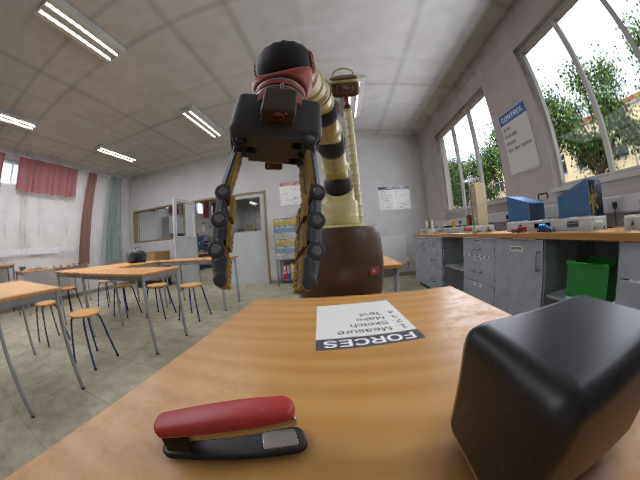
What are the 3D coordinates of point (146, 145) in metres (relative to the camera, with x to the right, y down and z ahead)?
(-3.643, -1.984, 3.997)

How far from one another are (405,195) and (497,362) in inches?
210.42

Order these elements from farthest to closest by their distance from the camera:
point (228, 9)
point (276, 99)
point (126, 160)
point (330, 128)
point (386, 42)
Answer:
point (126, 160) → point (386, 42) → point (228, 9) → point (330, 128) → point (276, 99)

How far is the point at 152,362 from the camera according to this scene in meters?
1.58

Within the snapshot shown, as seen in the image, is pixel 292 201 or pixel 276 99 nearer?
pixel 276 99

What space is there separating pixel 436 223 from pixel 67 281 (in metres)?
8.18

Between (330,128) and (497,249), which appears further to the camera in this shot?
(497,249)

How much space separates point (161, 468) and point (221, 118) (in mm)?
4535

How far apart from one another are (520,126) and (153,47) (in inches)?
156.29

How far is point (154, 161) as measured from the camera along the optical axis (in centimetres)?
495.8

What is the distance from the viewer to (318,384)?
301 millimetres

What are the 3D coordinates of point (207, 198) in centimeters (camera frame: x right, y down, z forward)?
(-270.0, -99.6, 542.2)

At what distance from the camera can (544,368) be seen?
7.6cm

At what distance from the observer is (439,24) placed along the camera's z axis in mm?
1679

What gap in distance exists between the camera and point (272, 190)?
17.383 ft

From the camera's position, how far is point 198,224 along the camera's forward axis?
384.68 inches

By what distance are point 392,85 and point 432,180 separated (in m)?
2.22

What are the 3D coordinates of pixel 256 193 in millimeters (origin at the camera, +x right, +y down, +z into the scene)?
(-1423, -1042, 5318)

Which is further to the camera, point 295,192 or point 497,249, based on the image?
point 295,192

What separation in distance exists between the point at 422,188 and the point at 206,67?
4.68m

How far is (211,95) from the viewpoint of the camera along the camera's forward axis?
2924 mm

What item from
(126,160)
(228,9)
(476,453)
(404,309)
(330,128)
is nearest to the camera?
(476,453)

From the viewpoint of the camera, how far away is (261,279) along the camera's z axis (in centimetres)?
536.3
